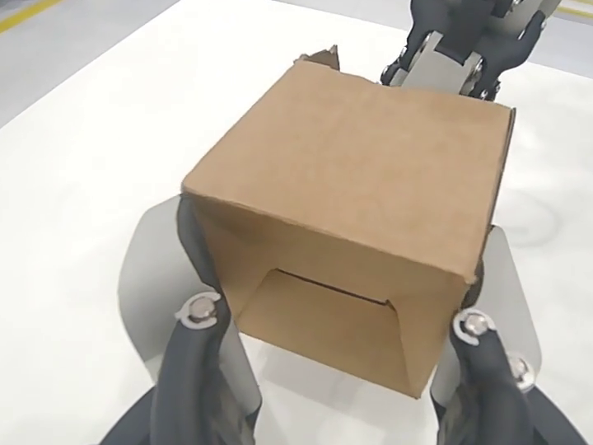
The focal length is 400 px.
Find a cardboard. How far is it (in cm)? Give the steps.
Position in the image: (345, 203)
Opposite edges: (185, 178), (479, 256)
Size in the image = sqrt((479 - 185)^2 + (256 - 178)^2) = 304 px
Physical size ≈ 7.9 cm
Distance = focal length * physical size / size in the image = 400 * 7.9 / 304 = 10.4 cm
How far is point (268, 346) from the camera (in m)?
0.220
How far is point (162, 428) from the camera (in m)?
0.066
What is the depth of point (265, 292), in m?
0.124
